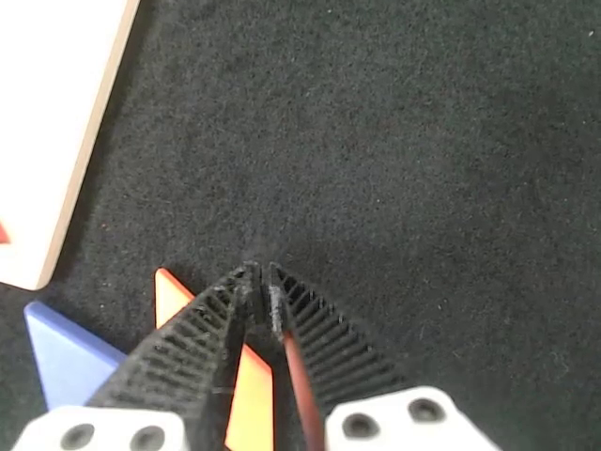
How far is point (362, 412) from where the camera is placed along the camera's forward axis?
0.252ft

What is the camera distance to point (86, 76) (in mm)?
131

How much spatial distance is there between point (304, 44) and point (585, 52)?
9.7 cm

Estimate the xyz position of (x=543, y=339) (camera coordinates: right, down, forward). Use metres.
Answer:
(0.086, 0.042, 0.149)

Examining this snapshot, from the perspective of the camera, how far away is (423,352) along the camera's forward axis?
14.6cm

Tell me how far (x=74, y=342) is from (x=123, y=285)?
21 millimetres

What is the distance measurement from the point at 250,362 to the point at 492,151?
4.17 inches

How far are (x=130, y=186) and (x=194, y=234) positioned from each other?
1.00 inches

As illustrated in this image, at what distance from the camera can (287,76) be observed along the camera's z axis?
139 millimetres

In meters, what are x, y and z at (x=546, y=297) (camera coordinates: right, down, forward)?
(0.087, 0.027, 0.149)

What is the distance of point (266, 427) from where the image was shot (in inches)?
5.29

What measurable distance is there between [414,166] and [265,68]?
5.9cm

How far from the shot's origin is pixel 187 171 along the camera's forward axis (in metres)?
0.137

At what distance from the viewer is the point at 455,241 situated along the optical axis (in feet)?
0.477

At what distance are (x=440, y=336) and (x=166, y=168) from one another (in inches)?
4.23

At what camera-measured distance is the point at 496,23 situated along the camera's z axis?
0.471 feet

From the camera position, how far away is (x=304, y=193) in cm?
14.0

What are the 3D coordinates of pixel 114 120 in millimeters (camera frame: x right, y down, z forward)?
(-57, -31, 135)
